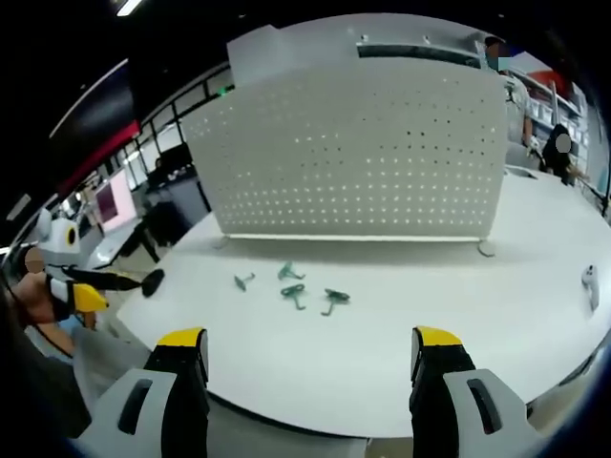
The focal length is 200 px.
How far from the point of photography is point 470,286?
0.270 metres

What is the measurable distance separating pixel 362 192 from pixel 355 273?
0.517 feet

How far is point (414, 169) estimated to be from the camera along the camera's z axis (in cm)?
32.0

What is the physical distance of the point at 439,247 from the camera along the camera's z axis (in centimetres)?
37.0

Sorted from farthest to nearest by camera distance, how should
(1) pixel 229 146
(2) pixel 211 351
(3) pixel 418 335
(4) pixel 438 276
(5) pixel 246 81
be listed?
1. (5) pixel 246 81
2. (1) pixel 229 146
3. (4) pixel 438 276
4. (2) pixel 211 351
5. (3) pixel 418 335

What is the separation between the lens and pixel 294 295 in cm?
35.1

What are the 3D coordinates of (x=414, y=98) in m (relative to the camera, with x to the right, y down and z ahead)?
(0.176, -0.230, 0.245)

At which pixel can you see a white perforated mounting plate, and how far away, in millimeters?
[363,153], 335 millimeters

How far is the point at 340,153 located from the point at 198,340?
35.4 centimetres

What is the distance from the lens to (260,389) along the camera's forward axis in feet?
0.700

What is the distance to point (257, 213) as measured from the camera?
48.9cm

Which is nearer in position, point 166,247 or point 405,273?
point 405,273

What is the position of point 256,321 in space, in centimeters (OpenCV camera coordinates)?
(-9.0, 14.4, 31.7)

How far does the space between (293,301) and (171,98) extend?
4966 mm

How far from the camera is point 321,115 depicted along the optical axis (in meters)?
0.313

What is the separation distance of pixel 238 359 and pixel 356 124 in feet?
1.418

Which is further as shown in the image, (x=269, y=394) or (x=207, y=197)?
(x=207, y=197)

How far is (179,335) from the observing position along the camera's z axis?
3.18 inches
